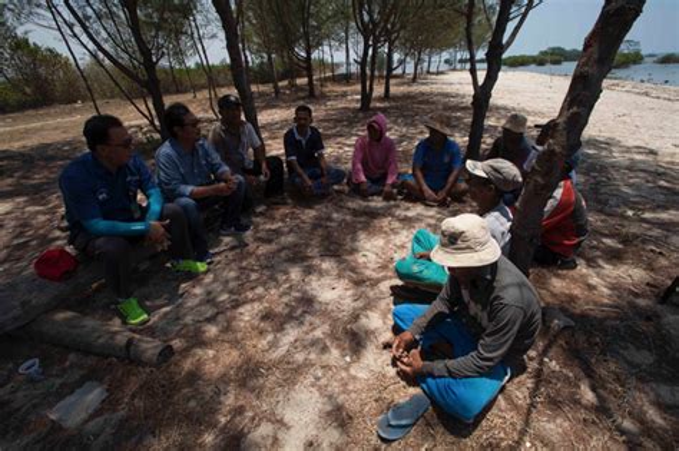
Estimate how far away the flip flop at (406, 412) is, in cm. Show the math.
Opposite edges: (388, 422), (430, 400)
Actual span ≈ 28.2 cm
Span in pixels = √((430 − 388)² + (422 − 400)²) = 47 px
Focal length ≈ 340 px
Depth = focal length × actual span ÷ span in pixels = 340 × 28.2 ÷ 47 = 204.0 cm
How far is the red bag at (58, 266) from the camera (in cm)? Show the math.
Opposite edges: (33, 263), (78, 263)
Actual span ≈ 37.1 cm
Span in pixels = 78 − 33 = 45 px
Depth = focal length × actual span ÷ span in pixels = 340 × 37.1 ÷ 45 = 280.3 cm
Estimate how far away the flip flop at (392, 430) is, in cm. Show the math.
Opposite edges: (378, 420), (408, 432)
Actual span ≈ 19.0 cm
Span in pixels = √((408 − 378)² + (432 − 420)²) = 32 px
Depth = focal length × actual span ÷ span in pixels = 340 × 19.0 ÷ 32 = 201.9 cm
